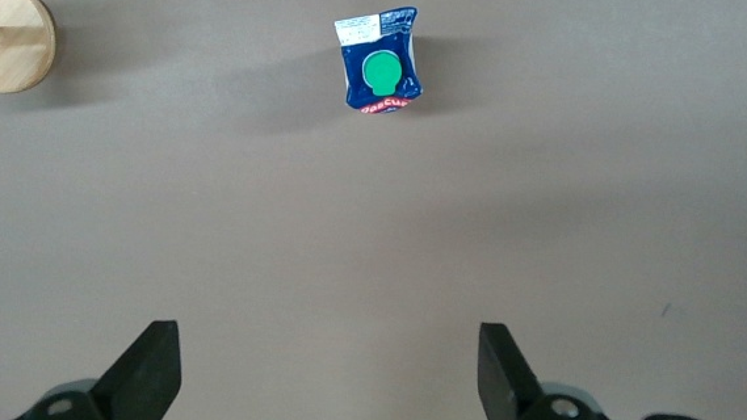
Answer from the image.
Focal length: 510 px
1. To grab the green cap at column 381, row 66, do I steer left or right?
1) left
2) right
2)
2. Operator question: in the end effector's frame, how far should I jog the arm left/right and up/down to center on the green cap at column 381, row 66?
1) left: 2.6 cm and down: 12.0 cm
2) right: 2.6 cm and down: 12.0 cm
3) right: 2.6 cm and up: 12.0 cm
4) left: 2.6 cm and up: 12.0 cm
3)
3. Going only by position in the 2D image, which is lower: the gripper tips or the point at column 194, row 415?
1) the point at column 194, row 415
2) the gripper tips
1)
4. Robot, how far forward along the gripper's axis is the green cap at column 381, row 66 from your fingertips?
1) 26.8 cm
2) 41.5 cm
1)
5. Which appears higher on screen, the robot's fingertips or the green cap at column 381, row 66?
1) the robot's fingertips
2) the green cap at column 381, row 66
2)
